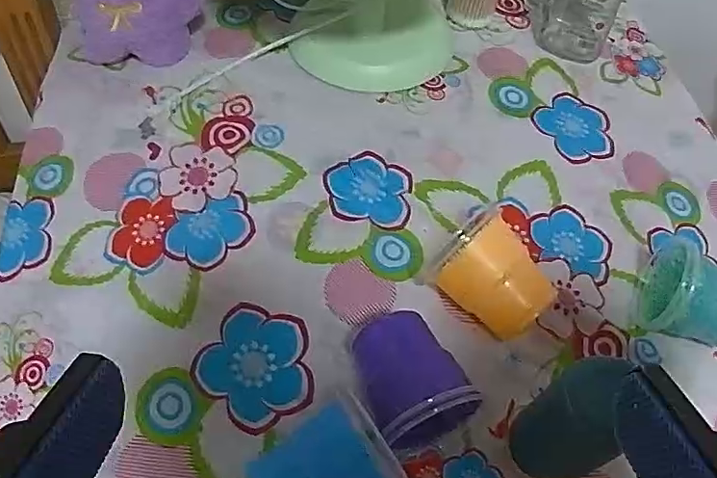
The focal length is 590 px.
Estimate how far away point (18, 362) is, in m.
0.379
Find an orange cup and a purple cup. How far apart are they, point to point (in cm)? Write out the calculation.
Orange cup: pixel (490, 276), depth ≈ 38.8 cm
Purple cup: pixel (420, 393), depth ≈ 32.4 cm
Gap across the image ≈ 7.9 cm
Depth gap = 38.8 - 32.4 = 6.4 cm
Straight-line distance = sqrt(gap across the image^2 + depth gap^2) = sqrt(7.9^2 + 6.4^2) = 10.2 cm
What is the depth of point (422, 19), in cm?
61.6
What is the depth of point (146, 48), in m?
0.564
